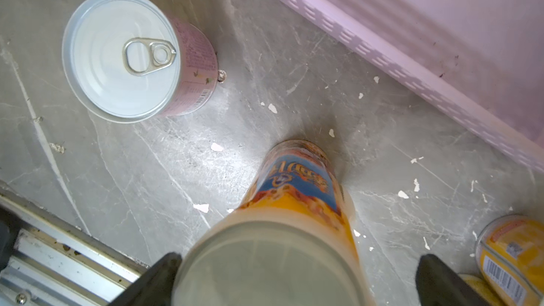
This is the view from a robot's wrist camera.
In the plane at right angles to the fingers, the tool must move to align with the tall can at (138,59) by 10.1 centimetres to the left and 5.1 centimetres up.
The image puts the tall can at (138,59) at a depth of 15.9 centimetres.
